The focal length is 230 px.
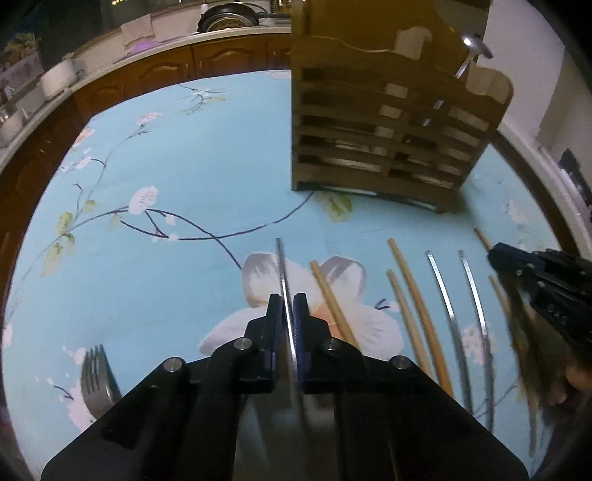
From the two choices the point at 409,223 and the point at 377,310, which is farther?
the point at 409,223

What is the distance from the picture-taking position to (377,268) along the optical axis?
141 mm

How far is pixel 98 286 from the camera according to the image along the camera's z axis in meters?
0.12

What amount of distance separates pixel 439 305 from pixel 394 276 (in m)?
0.04

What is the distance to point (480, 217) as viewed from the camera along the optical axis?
170 millimetres

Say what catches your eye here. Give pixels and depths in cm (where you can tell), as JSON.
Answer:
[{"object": "spoon", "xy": [475, 46]}, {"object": "pan", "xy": [225, 18]}, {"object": "metal chopstick", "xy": [282, 266], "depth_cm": 14.0}, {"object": "fork", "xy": [97, 377]}, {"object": "wooden slatted utensil holder", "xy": [377, 126], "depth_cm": 12.0}]

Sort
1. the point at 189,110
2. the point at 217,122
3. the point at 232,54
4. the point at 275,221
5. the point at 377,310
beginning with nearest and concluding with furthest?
the point at 377,310 < the point at 275,221 < the point at 217,122 < the point at 189,110 < the point at 232,54

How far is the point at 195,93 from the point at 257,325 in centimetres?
36.8

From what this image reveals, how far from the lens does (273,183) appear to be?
0.18 m

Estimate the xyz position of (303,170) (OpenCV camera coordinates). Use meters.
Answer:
(0.014, -0.052, 0.160)

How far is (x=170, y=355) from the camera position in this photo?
0.353 ft

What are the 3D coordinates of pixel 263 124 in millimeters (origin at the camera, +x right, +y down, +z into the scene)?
(-24, -131, 229)

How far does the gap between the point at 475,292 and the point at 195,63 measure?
122.9 centimetres

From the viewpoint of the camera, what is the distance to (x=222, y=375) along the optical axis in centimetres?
6.2

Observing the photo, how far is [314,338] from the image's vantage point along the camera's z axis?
8.4cm

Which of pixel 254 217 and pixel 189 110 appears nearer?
pixel 254 217

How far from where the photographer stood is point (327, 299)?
0.13 metres

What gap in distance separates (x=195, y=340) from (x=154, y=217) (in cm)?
10.2
